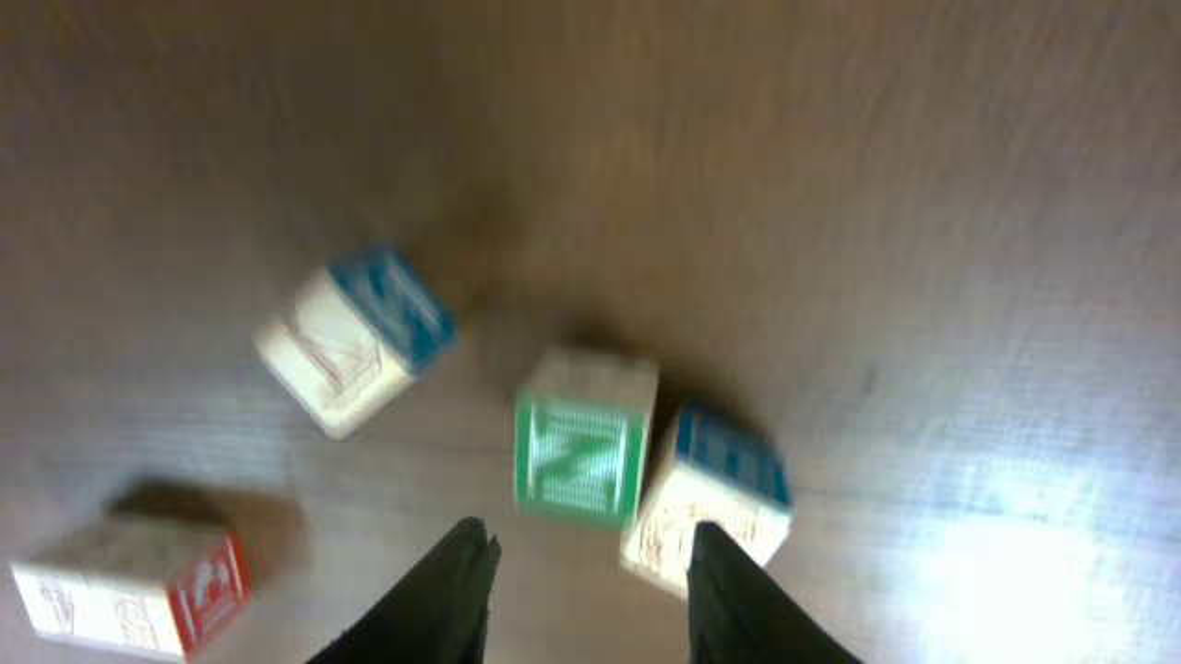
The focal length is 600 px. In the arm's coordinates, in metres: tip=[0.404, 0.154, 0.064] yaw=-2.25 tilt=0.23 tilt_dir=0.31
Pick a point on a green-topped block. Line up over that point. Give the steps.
Green-topped block: at (587, 393)
Where the gripper would land: (620, 437)
Gap right in the image ~ -0.009 m
Gap up in the image ~ 0.004 m
Image right, in the arm's axes = (cos(yaw), sin(yaw)) = (cos(-2.25), sin(-2.25)) = (-0.628, -0.778)
Image up, in the arm's axes = (-sin(yaw), cos(yaw)) = (0.778, -0.628)
Move = gap right * image right + gap up * image up = -0.009 * (-0.628, -0.778) + 0.004 * (0.778, -0.628) = (0.009, 0.004) m
Target = tip + move = (0.404, 0.154) + (0.009, 0.004) = (0.413, 0.158) m
Distance to move = sqrt(0.009**2 + 0.004**2) = 0.010 m
Lined up before the move (within 0.02 m)? 0.010 < 0.02, so yes
